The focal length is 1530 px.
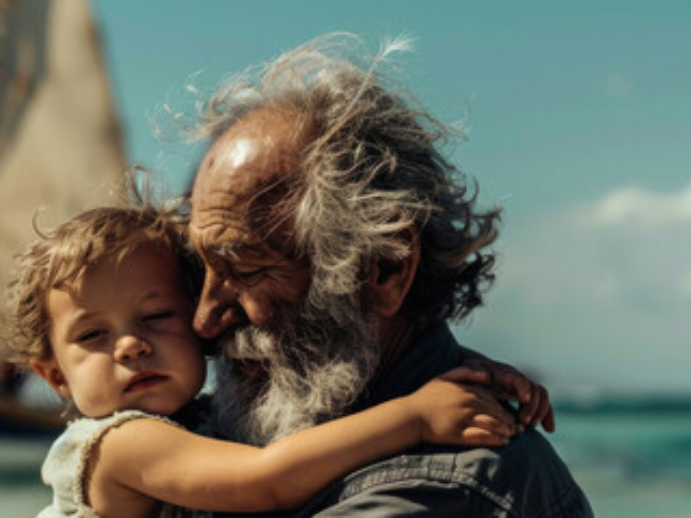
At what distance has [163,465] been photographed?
5.97 feet

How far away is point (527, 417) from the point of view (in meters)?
1.79

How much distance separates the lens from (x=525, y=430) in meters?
1.79

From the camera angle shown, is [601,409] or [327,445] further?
[601,409]

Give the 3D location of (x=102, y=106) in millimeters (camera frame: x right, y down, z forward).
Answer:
(-4396, -2757, 27605)

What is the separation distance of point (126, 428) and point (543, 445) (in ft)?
1.66

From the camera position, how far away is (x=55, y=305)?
6.63 feet

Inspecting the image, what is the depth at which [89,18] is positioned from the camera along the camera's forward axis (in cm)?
2803

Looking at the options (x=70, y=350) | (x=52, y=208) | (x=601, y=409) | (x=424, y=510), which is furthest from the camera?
(x=601, y=409)

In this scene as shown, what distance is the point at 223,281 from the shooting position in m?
1.85

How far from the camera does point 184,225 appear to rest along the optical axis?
1.98 m

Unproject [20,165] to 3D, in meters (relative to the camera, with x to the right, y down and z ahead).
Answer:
(-5.66, -1.64, 26.49)

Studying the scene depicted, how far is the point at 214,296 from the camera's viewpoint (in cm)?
187

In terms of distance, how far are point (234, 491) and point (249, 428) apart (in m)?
0.14

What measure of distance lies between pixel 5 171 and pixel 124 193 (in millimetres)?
25119

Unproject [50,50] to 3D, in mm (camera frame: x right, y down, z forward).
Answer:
(-5252, -3717, 27138)

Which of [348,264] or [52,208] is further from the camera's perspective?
[52,208]

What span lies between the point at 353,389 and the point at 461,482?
22 cm

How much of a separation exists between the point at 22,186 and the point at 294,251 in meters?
25.5

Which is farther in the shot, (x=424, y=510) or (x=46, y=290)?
(x=46, y=290)

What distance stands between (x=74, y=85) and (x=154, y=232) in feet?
84.7

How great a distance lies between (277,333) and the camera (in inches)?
72.9

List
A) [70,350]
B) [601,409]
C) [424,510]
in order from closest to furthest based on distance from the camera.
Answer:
1. [424,510]
2. [70,350]
3. [601,409]
